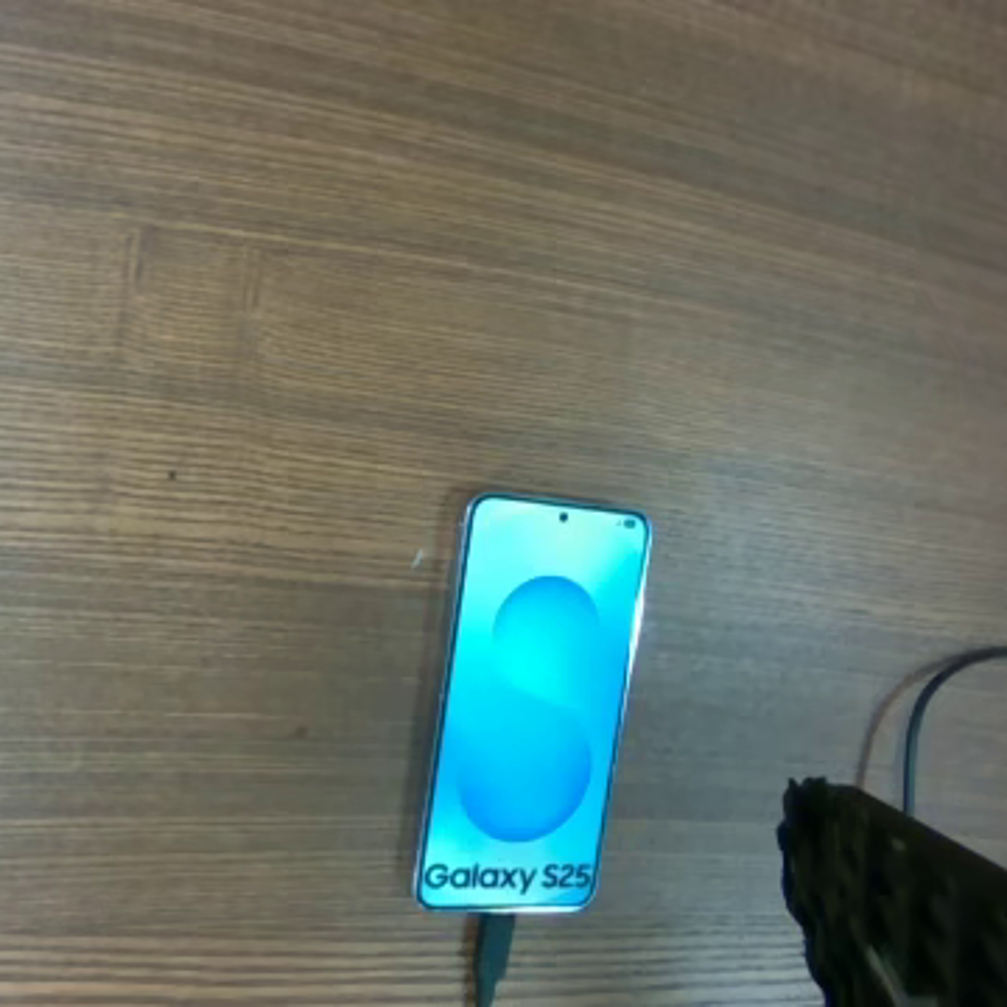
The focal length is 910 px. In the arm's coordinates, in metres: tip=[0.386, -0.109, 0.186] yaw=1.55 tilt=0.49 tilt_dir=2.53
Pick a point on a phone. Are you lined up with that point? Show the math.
Phone: at (555, 555)
Where the gripper would land: (198, 578)
Gap right in the image ~ 0.120 m
Gap up in the image ~ 0.005 m
Image right, in the arm's axes = (cos(yaw), sin(yaw)) = (cos(1.55), sin(1.55)) = (0.021, 1.000)
Image up, in the arm's axes = (-sin(yaw), cos(yaw)) = (-1.000, 0.021)
Move = gap right * image right + gap up * image up = 0.120 * (0.021, 1.000) + 0.005 * (-1.000, 0.021) = (-0.002, 0.120) m
Goal = tip + move = (0.386, -0.109) + (-0.002, 0.120) = (0.384, 0.011) m
Length of the move = sqrt((-0.002)**2 + 0.120**2) = 0.120 m
Lined up (within 0.02 m)? 0.120 >= 0.02, so no
